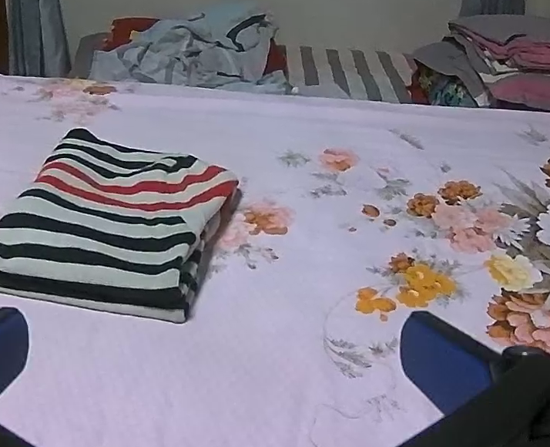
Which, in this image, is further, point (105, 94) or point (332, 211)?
point (105, 94)

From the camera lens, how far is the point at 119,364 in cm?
45.3

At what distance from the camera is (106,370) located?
44.6cm

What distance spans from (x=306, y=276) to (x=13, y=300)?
288mm

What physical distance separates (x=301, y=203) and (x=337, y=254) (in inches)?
4.13

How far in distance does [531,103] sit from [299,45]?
45.72 inches

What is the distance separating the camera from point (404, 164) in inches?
31.21

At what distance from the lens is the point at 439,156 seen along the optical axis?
32.04 inches

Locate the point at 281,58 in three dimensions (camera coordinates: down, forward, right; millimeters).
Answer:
(-568, 1938, 28)

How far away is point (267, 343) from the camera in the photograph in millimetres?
489

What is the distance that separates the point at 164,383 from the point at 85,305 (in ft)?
0.396

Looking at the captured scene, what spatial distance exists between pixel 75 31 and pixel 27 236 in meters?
1.971

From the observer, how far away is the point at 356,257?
60.7 cm

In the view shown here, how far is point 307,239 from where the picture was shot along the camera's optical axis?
631mm

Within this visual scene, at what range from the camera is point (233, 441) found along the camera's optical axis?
40.1 centimetres

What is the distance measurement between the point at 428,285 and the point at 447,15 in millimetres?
1921

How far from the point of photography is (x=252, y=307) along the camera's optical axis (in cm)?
52.8

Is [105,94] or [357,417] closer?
[357,417]

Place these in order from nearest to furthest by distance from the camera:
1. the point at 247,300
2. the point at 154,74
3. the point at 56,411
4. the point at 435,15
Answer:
the point at 56,411
the point at 247,300
the point at 154,74
the point at 435,15

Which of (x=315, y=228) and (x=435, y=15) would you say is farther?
(x=435, y=15)

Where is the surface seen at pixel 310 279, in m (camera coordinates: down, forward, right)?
(0.056, 0.570, 0.036)

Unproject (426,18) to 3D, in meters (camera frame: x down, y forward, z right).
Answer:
(-0.817, 2.178, 0.629)

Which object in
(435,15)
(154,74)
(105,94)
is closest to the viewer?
(105,94)
